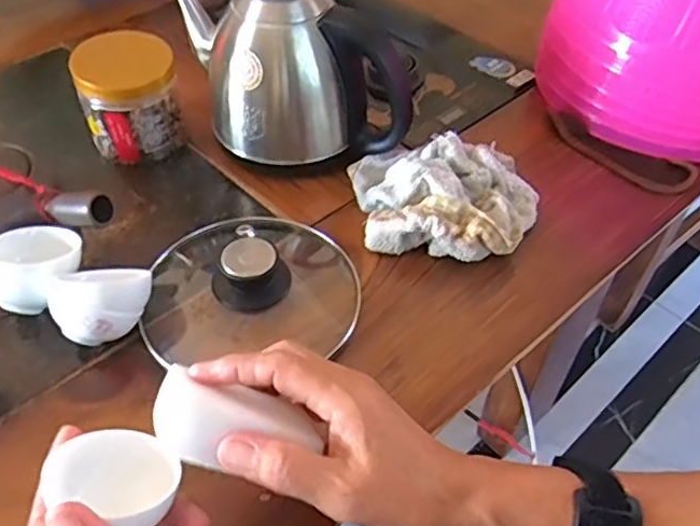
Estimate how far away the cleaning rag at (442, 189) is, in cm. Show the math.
Opposite edges: (355, 196), (538, 196)
Actual size ≈ 15.1 cm
Apparent size = 538 - 355 = 183 px
Focal length ≈ 650 px
Depth = focal length · actual size / apparent size = 650 · 15.1 / 183 = 53.6 cm
